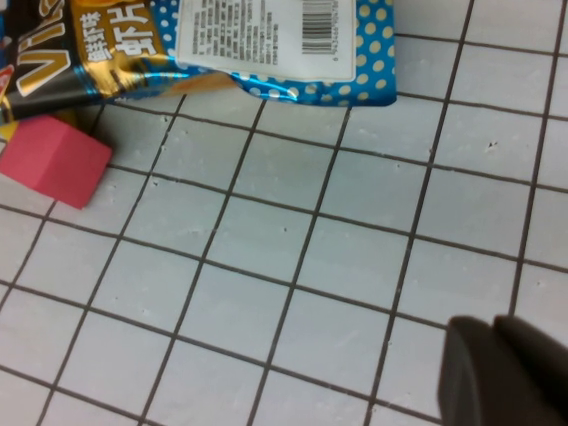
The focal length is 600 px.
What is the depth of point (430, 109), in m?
0.315
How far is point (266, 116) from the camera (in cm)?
33.1
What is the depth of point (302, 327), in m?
0.277
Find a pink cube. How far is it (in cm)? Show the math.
Position in the image: (49, 156)
Opposite edges: (38, 191), (70, 127)
Apparent size = √((70 − 38)² + (191 − 127)²) = 72 px
Actual size ≈ 3.4 cm
Distance = focal length × actual size ÷ apparent size = 600 × 3.4 ÷ 72 = 28.3 cm
